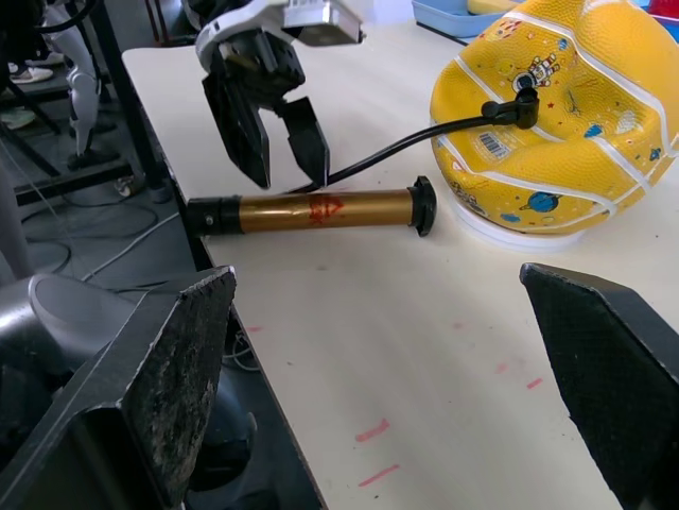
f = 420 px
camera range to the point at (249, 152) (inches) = 11.3
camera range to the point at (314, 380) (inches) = 9.6
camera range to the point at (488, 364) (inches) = 9.7
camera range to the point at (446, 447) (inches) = 8.4
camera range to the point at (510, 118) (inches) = 11.7
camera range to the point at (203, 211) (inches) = 12.9
